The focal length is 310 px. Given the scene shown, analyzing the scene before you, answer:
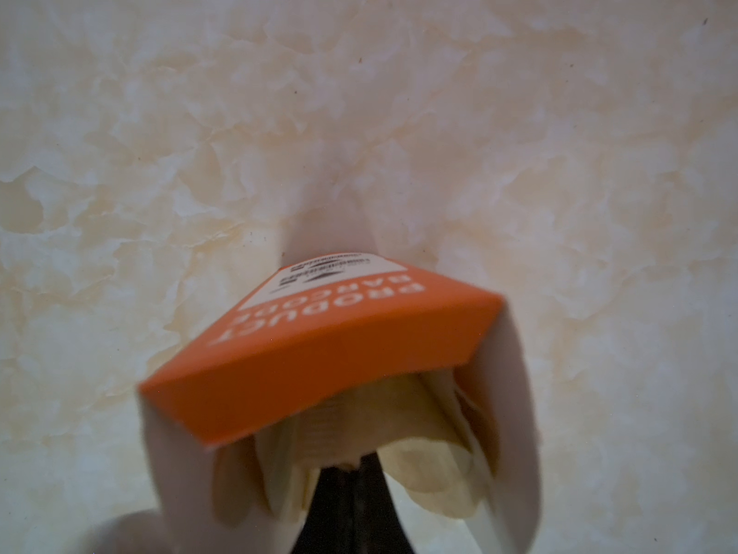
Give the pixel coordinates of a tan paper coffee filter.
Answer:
[419,431]

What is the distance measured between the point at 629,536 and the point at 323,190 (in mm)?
242

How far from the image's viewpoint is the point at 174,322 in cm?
15.8

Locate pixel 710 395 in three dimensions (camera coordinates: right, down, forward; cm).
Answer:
(17.7, 5.8, 17.7)

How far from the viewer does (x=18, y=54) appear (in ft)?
0.45

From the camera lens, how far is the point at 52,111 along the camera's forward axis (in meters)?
0.14

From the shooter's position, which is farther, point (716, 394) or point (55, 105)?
point (716, 394)

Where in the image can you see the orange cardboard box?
(318, 354)

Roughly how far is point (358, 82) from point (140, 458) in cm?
21.8

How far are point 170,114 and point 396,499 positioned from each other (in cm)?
22.2

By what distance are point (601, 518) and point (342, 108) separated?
0.810 feet

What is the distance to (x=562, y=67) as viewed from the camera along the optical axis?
0.15 metres

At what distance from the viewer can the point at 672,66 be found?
0.500 ft

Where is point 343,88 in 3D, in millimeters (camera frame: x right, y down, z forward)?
(-13, -86, 146)

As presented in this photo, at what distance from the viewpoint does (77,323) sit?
6.11 inches

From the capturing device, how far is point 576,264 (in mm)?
164

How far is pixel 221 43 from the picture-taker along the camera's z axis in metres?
0.14

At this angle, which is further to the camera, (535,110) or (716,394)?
(716,394)
